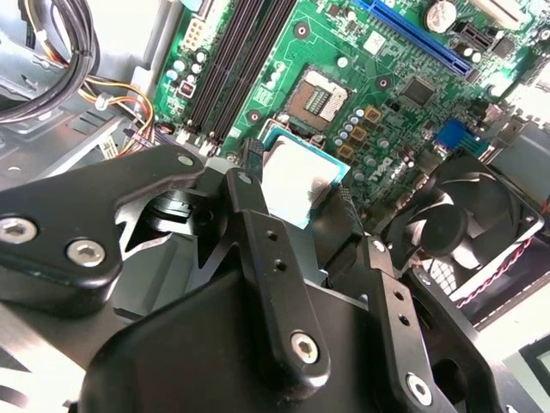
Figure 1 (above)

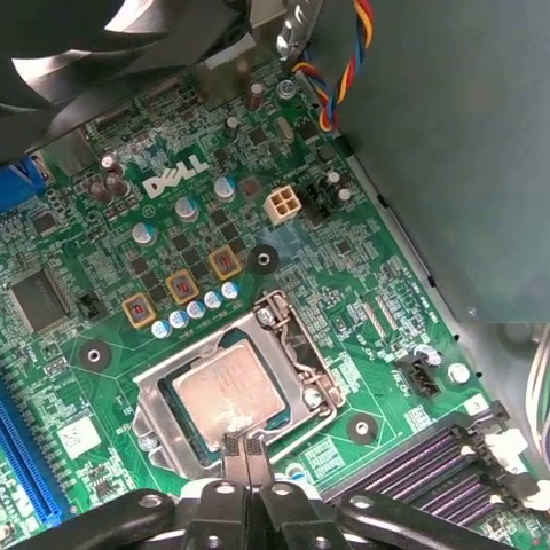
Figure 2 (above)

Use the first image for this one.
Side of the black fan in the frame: right.
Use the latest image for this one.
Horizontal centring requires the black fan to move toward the right.
